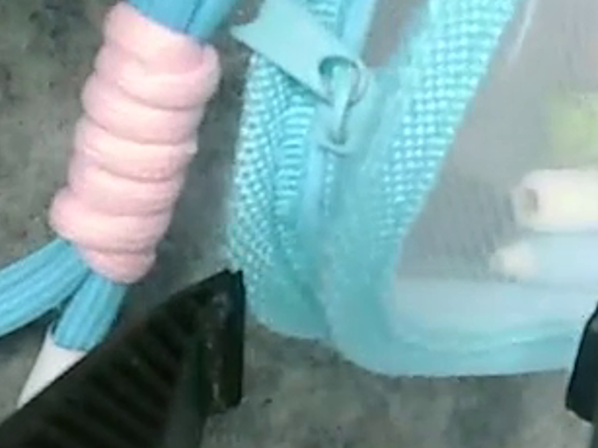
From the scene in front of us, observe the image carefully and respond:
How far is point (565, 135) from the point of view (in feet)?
0.571

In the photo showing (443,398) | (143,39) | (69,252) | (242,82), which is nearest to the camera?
(143,39)

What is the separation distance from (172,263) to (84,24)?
0.042 m

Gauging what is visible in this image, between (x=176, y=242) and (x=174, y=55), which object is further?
(x=176, y=242)

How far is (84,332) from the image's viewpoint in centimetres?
13.2

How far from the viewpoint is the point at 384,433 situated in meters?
0.169

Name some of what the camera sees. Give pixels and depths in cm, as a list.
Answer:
- zip slider [300, 49]: 11.0 cm
- pink bead [139, 143]: 11.0 cm

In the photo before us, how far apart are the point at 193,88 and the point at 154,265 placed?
0.155 feet

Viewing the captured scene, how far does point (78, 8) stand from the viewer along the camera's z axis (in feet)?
0.462

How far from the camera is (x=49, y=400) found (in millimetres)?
98

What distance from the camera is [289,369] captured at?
0.159 m

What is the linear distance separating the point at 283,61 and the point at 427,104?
0.062ft

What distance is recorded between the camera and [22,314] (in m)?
0.131

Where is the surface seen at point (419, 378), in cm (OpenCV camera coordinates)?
(2.4, 3.0, 17.3)

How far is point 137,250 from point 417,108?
0.043m

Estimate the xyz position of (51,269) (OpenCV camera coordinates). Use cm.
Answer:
(-3.6, 0.7, 13.0)

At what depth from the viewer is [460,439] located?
0.178 meters

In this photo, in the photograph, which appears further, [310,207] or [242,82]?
[242,82]
